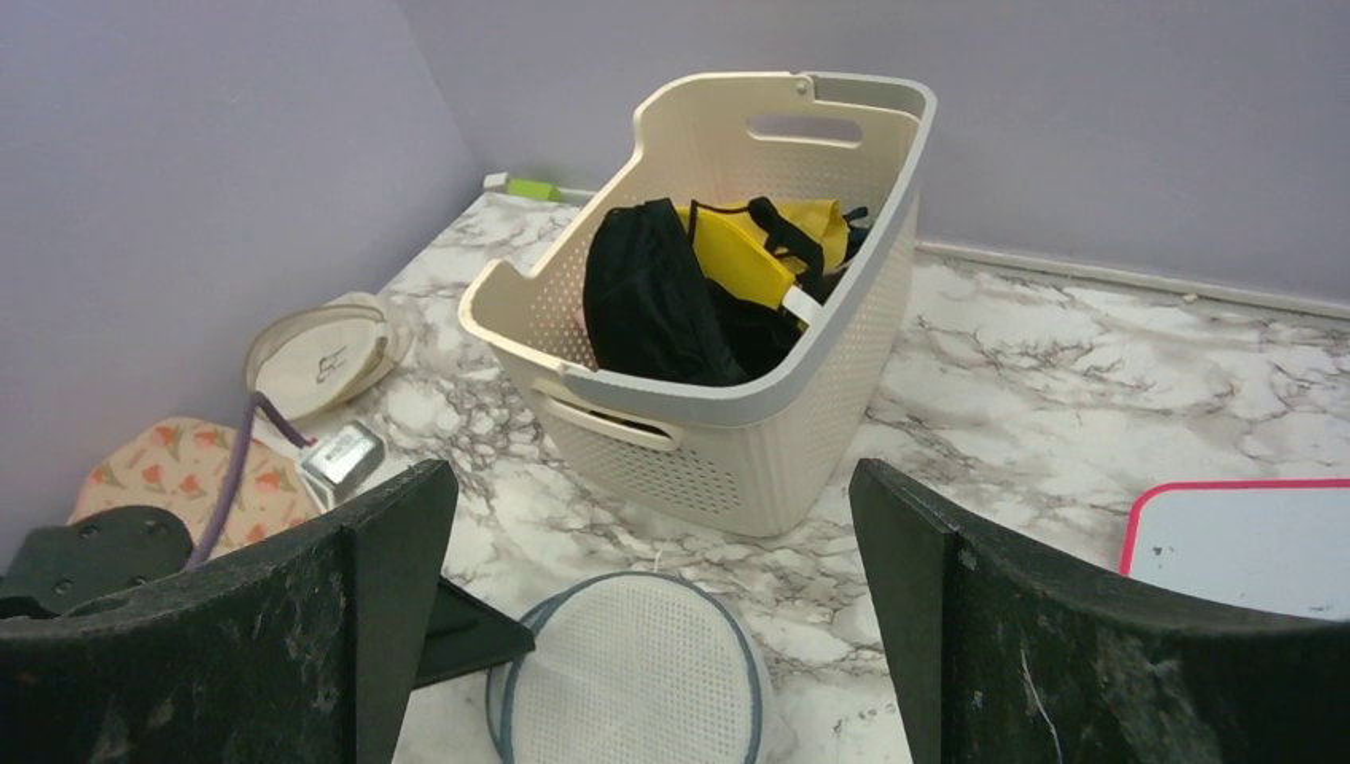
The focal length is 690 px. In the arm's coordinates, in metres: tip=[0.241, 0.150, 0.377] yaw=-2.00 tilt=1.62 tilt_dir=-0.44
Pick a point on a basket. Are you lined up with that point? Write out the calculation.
Basket: at (718, 454)
Where the gripper would land if lowered vertically: below the picture
Offset right in the picture: about -0.017 m
Offset up in the picture: about 0.184 m
Picture right, in the arm's axes = (cos(yaw), sin(yaw)) = (cos(-2.00), sin(-2.00)) = (-0.416, -0.909)
Picture up, in the arm's axes = (-sin(yaw), cos(yaw)) = (0.909, -0.416)
Move = offset right * picture right + offset up * picture up = -0.017 * (-0.416, -0.909) + 0.184 * (0.909, -0.416) = (0.174, -0.061) m
New position = tip + move = (0.241, 0.150) + (0.174, -0.061) = (0.415, 0.089) m
Length of the move = sqrt(0.174^2 + (-0.061)^2) = 0.184 m
Lined up (within 0.02 m)? 0.184 >= 0.02, so no
